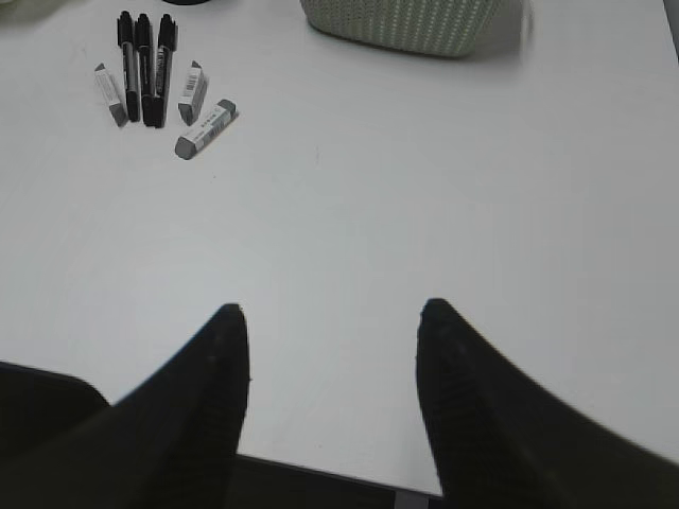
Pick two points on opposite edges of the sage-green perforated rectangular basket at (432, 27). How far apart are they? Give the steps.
Physical span ≈ 15.4 cm
Edge pixels: (316, 28), (486, 28)
Span in the image = 486 − 316 = 170 px
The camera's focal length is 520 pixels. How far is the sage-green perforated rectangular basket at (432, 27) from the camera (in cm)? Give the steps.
Distance from the camera = focal length × physical span ÷ span in the image = 520 × 15.4 ÷ 170 = 47.1 cm
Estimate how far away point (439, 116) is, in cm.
44.7
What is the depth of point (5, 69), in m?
0.451
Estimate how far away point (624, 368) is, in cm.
33.7
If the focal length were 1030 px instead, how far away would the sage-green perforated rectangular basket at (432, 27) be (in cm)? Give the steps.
Distance from the camera = focal length × physical span ÷ span in the image = 1030 × 15.4 ÷ 170 = 93.3 cm
